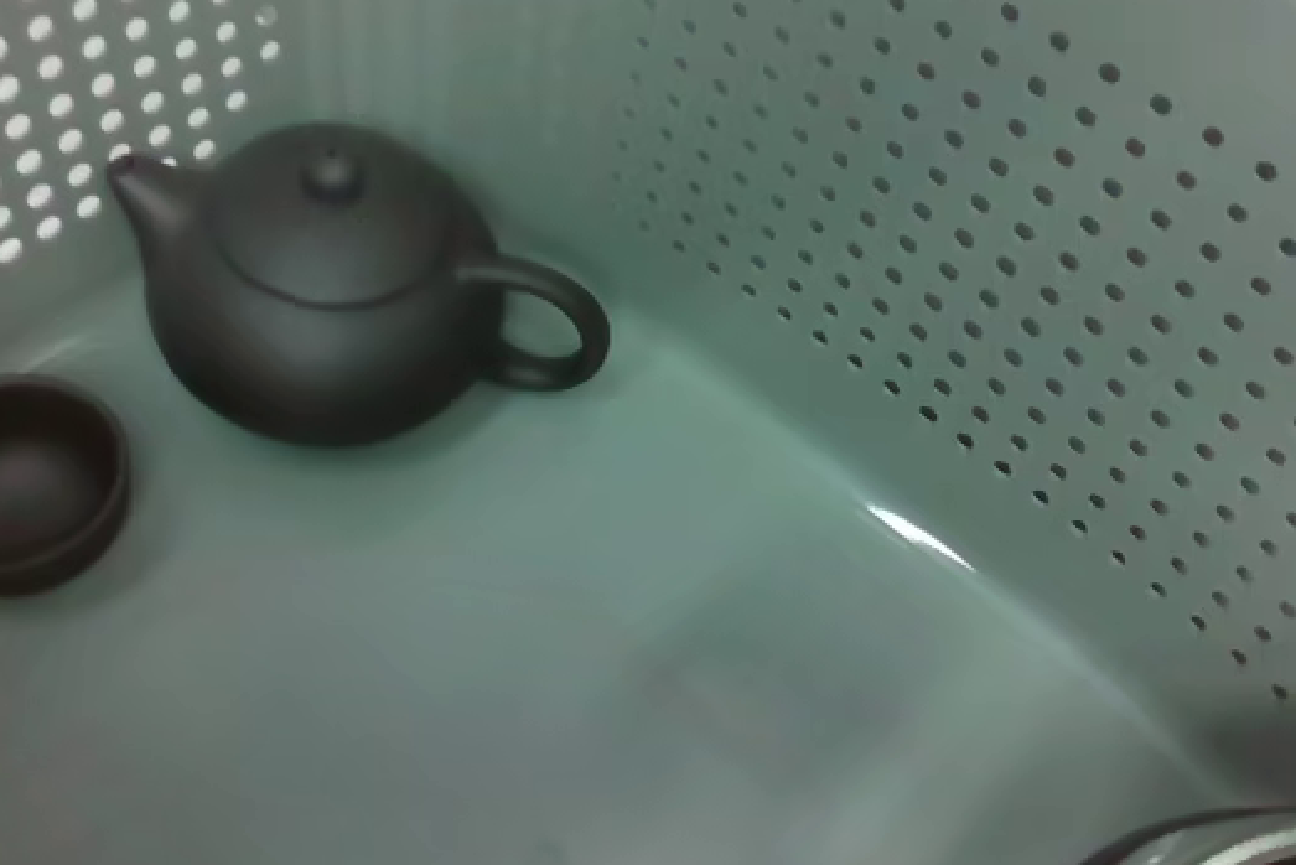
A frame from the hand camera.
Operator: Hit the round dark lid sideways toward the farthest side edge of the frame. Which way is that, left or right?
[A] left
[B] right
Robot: [B] right
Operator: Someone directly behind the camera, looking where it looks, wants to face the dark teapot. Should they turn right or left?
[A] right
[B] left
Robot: [B] left
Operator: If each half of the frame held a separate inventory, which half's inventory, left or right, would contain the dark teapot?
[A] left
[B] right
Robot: [A] left
